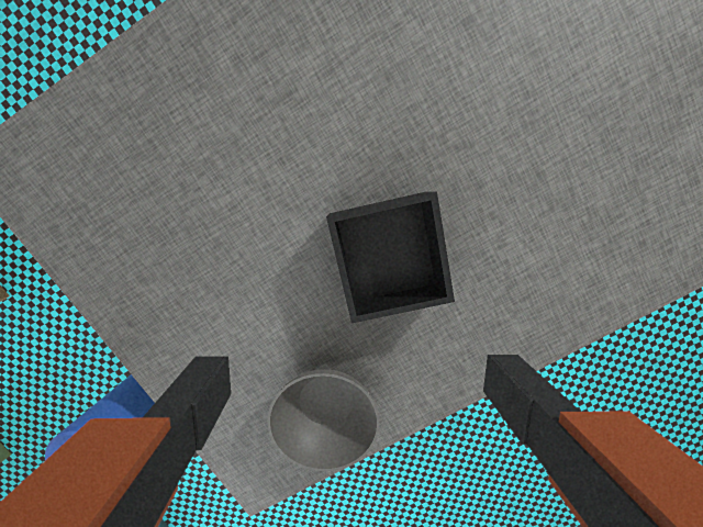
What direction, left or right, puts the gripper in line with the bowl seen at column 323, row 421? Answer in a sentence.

For alignment with the bowl seen at column 323, row 421, the direction of travel is left.

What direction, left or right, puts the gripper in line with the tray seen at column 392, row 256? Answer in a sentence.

For alignment with the tray seen at column 392, row 256, the direction of travel is right.

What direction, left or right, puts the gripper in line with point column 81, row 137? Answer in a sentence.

For alignment with point column 81, row 137, the direction of travel is left.

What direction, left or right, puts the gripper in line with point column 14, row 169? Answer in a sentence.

For alignment with point column 14, row 169, the direction of travel is left.

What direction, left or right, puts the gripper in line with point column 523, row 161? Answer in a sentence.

For alignment with point column 523, row 161, the direction of travel is right.

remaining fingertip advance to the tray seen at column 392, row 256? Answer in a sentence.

The gripper's remaining advance to be level with the tray seen at column 392, row 256 is 21.8 cm.

